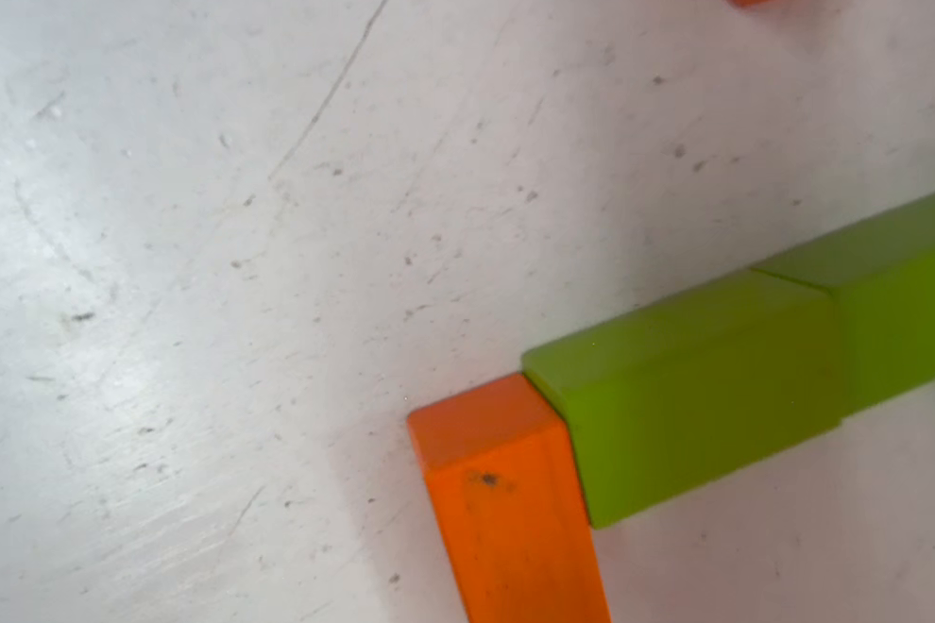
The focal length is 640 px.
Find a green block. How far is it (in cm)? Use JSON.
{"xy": [692, 386], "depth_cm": 12.9}
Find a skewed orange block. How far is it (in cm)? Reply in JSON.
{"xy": [490, 438], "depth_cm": 12.7}
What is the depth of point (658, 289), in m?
0.154
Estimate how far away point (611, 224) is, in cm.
14.7
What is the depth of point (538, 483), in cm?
12.7
